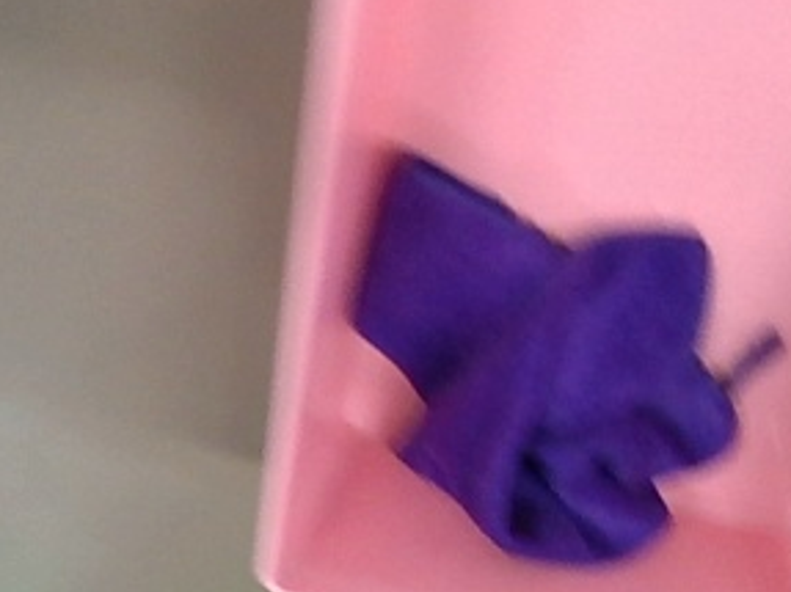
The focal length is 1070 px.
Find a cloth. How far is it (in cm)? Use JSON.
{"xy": [547, 367], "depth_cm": 42.6}
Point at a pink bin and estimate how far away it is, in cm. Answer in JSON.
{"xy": [318, 188], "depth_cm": 32.5}
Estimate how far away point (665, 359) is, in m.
0.44
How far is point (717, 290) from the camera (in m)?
0.43
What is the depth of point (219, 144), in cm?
43.9
